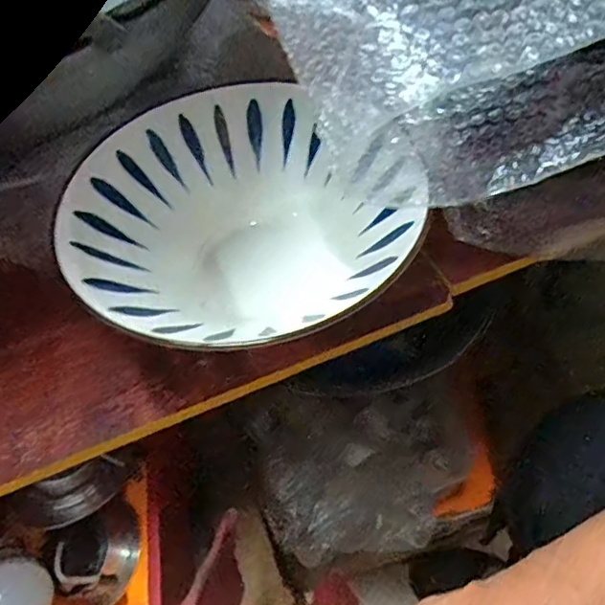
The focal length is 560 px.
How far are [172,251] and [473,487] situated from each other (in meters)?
0.50

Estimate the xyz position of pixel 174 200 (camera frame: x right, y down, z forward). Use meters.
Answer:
(-0.080, -0.063, 0.348)

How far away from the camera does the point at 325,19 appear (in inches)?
8.60

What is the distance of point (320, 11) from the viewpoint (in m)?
0.22

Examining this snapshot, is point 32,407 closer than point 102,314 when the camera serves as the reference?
No

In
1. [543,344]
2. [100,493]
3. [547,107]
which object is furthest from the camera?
[543,344]

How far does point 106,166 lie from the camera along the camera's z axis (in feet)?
1.07

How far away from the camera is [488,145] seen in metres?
0.25

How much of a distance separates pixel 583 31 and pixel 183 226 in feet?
0.77

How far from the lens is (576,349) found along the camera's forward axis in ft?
2.05

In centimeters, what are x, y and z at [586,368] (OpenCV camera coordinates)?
(31.7, 7.3, 62.4)

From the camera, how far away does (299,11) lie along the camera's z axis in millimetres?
229

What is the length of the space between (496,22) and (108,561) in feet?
1.39

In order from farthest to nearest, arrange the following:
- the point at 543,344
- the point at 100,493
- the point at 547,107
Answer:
the point at 543,344 → the point at 100,493 → the point at 547,107

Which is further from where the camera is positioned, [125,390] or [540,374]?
[540,374]

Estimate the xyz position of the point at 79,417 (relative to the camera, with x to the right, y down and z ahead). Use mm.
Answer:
(-122, 63, 305)

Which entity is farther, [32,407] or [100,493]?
[100,493]

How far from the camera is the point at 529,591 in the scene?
236 millimetres

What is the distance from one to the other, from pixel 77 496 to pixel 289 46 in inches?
14.35

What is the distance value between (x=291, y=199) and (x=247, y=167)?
36 mm

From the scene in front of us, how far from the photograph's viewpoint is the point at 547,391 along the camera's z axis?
643 mm

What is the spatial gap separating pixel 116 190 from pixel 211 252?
0.07m

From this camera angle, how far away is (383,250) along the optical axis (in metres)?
0.29
